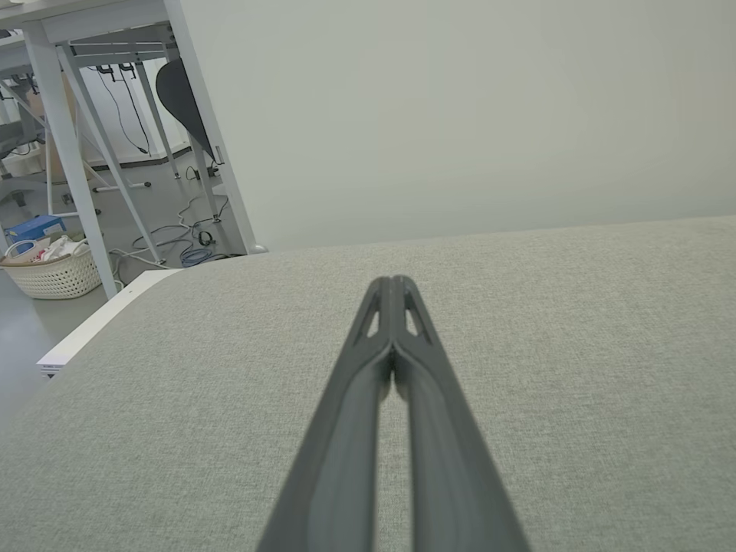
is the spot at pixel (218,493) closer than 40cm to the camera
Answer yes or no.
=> Yes
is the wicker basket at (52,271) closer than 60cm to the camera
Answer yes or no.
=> No
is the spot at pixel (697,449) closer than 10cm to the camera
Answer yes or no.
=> No
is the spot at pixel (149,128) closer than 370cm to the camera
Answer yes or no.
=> Yes
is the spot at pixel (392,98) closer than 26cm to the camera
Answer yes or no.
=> No
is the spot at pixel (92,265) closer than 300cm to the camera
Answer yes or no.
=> Yes
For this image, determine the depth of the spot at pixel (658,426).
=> Around 21.8cm
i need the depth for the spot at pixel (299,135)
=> Around 66.8cm
